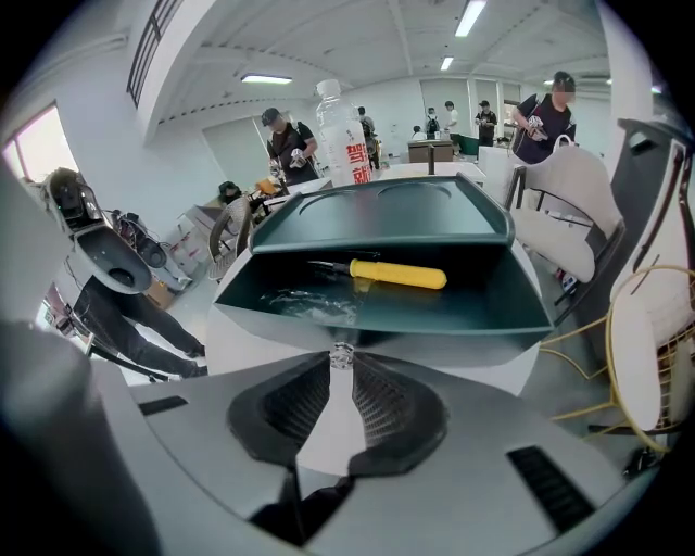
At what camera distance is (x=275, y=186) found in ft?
11.695

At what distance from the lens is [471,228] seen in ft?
0.352

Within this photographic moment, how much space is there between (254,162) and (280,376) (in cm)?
486.8

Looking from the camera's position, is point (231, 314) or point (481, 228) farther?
point (231, 314)

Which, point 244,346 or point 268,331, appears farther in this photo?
point 244,346

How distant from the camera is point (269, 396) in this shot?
0.053m

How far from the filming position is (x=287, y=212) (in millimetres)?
213

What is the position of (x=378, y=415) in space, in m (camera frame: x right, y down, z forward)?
(0.019, 0.080, 0.074)

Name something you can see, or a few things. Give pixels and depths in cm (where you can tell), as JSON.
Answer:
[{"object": "small clear drawer knob", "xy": [342, 354]}, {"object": "yellow-handled screwdriver", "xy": [397, 273], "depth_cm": 14.9}]

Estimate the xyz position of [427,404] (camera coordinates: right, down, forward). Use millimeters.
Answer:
(32, 51, 49)

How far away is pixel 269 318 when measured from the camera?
4.63 inches

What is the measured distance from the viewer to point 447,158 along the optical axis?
7.214ft

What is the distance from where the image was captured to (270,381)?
0.061 m

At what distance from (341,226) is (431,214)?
8.5 cm

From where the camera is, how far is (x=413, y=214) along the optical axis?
14.0 cm

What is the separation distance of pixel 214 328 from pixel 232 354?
0.230 feet

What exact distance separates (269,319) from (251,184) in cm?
450.7

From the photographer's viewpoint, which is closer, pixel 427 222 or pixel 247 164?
pixel 427 222
